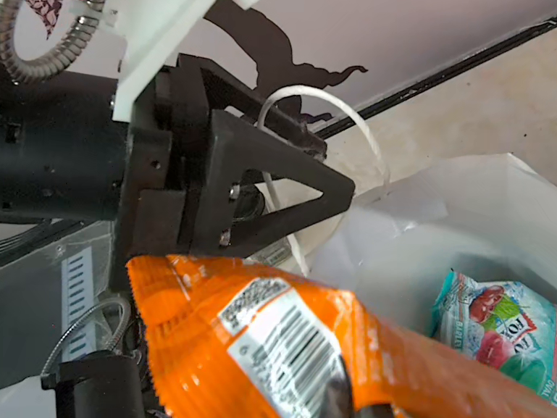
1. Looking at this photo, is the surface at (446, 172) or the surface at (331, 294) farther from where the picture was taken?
the surface at (446, 172)
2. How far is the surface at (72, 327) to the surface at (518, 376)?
0.480 m
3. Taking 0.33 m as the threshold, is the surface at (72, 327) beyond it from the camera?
yes
